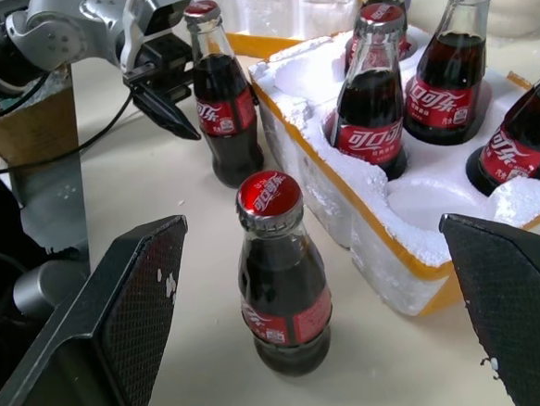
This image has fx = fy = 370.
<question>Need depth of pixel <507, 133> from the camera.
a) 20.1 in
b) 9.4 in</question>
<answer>b</answer>
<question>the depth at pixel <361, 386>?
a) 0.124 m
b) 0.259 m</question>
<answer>b</answer>
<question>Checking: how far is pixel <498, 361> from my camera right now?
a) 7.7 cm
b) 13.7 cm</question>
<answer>a</answer>
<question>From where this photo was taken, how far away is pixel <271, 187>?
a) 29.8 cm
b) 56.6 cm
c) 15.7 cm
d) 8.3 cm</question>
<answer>c</answer>
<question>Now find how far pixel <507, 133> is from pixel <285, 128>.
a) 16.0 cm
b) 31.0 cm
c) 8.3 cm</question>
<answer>a</answer>
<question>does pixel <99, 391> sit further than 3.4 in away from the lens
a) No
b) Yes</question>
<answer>a</answer>
